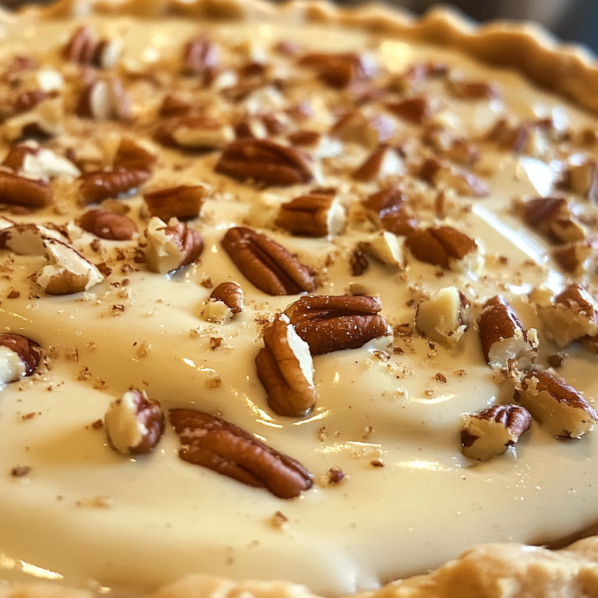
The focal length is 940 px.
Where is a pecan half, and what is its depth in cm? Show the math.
Location: (237, 453)
Edges: (169, 416), (308, 488)
Apparent size = sqrt((308 - 169)^2 + (488 - 416)^2) = 157 px
Real size ≈ 3.0 cm
Distance = focal length * real size / apparent size = 940 * 3.0 / 157 = 18.0 cm
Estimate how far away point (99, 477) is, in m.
0.176
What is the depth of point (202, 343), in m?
0.194
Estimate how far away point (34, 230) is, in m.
0.206
